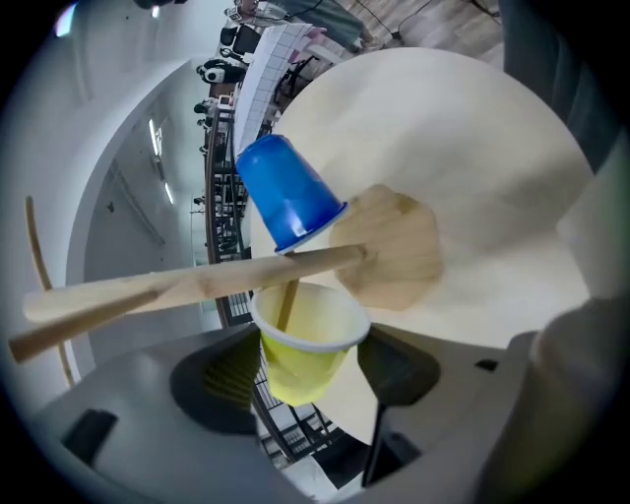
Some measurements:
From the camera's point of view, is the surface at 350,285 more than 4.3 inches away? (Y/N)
Y
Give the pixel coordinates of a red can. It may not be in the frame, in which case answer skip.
skip
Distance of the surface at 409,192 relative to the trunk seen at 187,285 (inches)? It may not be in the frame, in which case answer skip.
8.8 inches
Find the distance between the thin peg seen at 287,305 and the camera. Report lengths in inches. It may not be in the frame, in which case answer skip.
4.2 inches
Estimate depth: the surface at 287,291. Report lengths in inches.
4.3 inches
